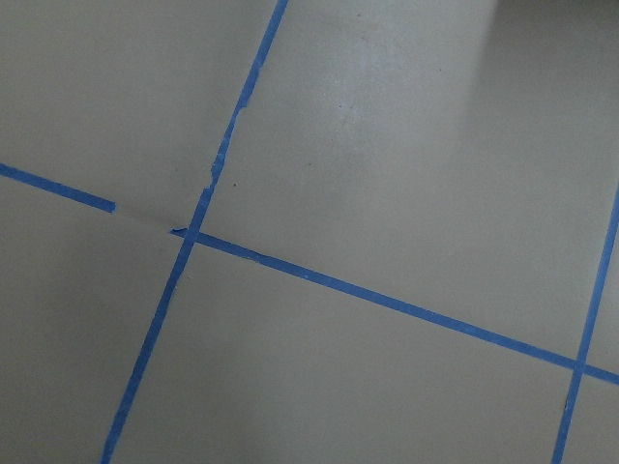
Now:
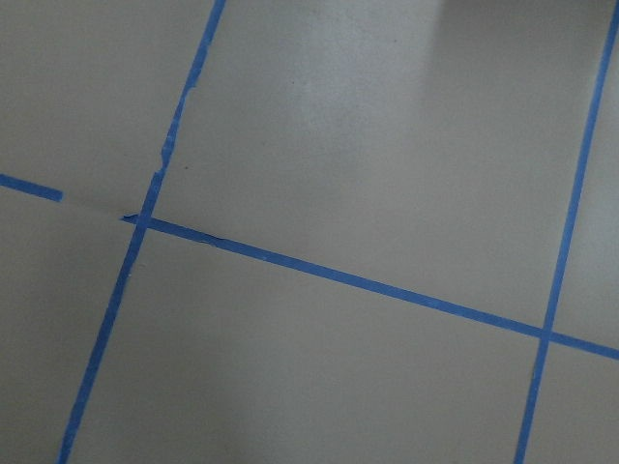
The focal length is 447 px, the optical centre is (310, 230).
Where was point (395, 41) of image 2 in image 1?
[440, 69]
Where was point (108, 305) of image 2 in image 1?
[154, 316]
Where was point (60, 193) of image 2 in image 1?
[113, 205]
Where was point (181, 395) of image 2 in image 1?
[220, 408]
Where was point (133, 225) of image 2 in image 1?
[182, 239]
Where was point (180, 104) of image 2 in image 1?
[231, 124]
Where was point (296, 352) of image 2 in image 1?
[333, 371]
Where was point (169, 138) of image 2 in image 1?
[220, 156]
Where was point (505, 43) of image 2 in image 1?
[547, 75]
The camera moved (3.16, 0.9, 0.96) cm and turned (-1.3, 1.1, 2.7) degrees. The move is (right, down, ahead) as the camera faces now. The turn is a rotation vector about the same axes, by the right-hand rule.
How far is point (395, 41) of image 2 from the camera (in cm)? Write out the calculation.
In image 1: (440, 69)
Lens distortion: small
Corrected for the turn = (440, 69) rotated by (1.3, -1.1, -2.7) degrees = (424, 53)
Shift in x = 424 - 395 = 29 px
Pixels from centre = 424 - 310 = 114 px
Depth = (focal length * move right - pixels from centre * move ahead) / shift = (447 * 3.16 - 114 * 0.96) / 29 = (1412.52 - 109.44) / 29 = 1303.08 / 29 = 44.9 cm
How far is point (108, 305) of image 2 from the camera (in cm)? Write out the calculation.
In image 1: (154, 316)
Lens distortion: small
Corrected for the turn = (154, 316) rotated by (1.3, -1.1, -2.7) degrees = (149, 314)
Shift in x = 149 - 108 = 41 px
Pixels from centre = 149 - 310 = -161 px
Depth = (focal length * move right - pixels from centre * move ahead) / shift = (447 * 3.16 - (-161) * 0.96) / 41 = (1412.52 - (-154.56)) / 41 = 1567.08 / 41 = 38.2 cm
